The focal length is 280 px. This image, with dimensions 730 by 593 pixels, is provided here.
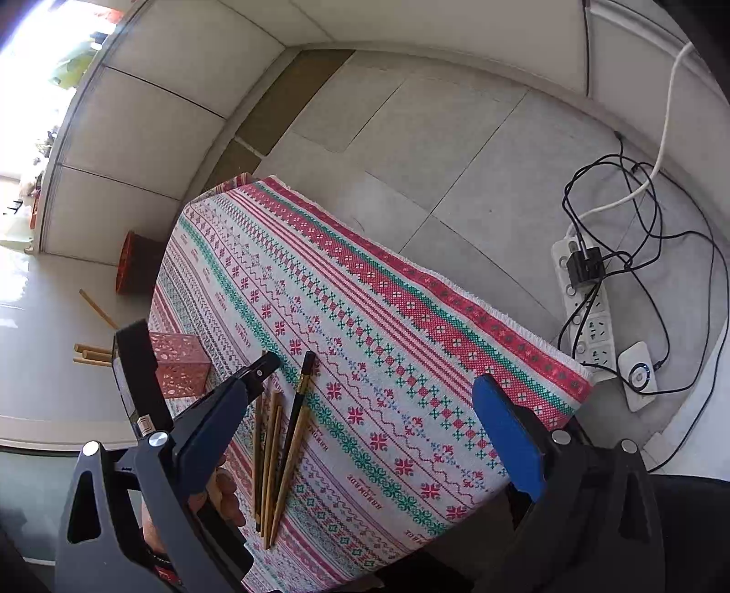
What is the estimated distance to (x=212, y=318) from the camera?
35.0 centimetres

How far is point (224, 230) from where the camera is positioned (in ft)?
1.198

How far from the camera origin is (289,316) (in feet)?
0.863

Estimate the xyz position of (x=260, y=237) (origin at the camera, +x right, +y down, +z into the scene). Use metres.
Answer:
(-0.116, -0.074, 0.306)

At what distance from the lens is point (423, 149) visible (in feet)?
1.623

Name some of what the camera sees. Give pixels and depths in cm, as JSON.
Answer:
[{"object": "power strip", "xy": [589, 319], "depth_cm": 29.1}, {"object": "orange-rimmed dark bin", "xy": [132, 268], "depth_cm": 77.6}, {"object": "holder", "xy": [180, 367], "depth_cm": 30.8}, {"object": "chopsticks", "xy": [273, 451], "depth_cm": 25.5}]

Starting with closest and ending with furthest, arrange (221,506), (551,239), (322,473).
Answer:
(221,506)
(322,473)
(551,239)

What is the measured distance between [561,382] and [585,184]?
387 millimetres

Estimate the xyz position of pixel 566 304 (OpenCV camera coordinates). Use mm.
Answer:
(287, 5, 315)

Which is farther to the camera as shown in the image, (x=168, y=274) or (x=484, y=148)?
(x=168, y=274)

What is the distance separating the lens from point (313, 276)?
0.250 m

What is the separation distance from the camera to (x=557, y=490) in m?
0.044

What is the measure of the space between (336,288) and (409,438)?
13.3 cm

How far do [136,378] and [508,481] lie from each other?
0.861 ft

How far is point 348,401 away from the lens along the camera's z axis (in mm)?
218

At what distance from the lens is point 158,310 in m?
0.486

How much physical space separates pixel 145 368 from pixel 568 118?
0.688 meters

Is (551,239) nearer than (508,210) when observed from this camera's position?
Yes
